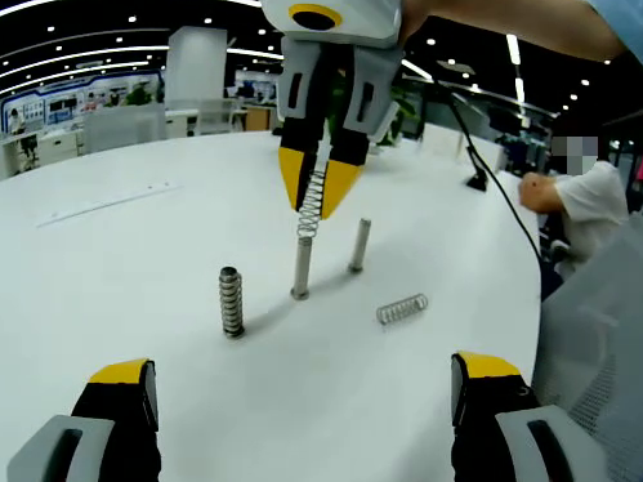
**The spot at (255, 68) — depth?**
From the viewpoint of this photo, the spot at (255, 68) is 207.6 inches away.

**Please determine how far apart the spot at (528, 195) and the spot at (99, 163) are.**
The real-world distance between the spot at (528, 195) and the spot at (99, 163) is approximately 52.2 inches.

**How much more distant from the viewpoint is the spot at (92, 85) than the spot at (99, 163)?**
Relative to the spot at (99, 163), the spot at (92, 85) is further back by 119.9 inches.

